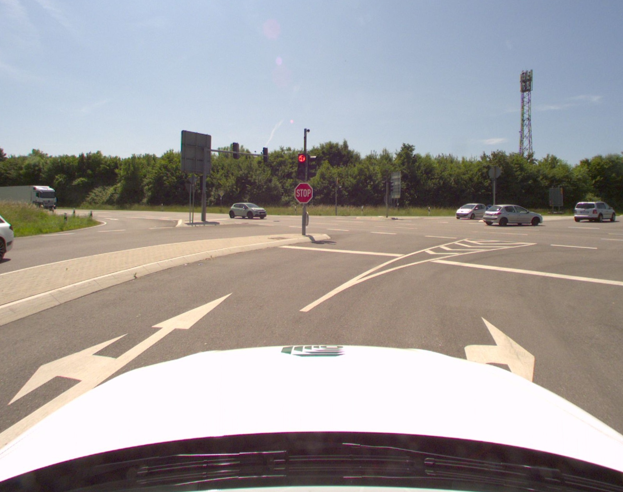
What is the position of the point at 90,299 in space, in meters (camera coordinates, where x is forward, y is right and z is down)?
(6.18, -3.55, 0.82)

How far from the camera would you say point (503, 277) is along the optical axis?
27.0ft

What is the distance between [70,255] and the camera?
11.1 meters

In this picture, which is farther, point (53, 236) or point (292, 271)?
point (53, 236)

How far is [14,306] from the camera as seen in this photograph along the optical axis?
517 cm

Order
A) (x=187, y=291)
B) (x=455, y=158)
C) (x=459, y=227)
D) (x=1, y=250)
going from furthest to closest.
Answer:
(x=455, y=158), (x=459, y=227), (x=1, y=250), (x=187, y=291)

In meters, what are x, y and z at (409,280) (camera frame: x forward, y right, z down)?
(7.71, 1.95, 0.66)

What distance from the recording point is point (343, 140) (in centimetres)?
6898

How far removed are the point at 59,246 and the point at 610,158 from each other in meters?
89.9

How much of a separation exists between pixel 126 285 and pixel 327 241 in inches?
371

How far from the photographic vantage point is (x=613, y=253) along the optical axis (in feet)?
41.9

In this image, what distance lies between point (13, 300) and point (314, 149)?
65798 mm

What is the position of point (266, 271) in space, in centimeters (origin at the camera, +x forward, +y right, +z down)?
(869, -103, 53)

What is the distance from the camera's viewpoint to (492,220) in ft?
83.1

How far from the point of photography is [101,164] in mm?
77558

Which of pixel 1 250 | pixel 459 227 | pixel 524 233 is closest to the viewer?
pixel 1 250

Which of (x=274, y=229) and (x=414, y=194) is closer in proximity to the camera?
(x=274, y=229)

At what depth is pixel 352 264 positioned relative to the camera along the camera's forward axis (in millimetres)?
9685

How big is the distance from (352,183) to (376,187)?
4028 millimetres

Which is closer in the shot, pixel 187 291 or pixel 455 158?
pixel 187 291

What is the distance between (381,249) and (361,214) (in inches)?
1167

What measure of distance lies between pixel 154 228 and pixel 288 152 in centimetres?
5006

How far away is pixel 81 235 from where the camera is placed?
17896mm
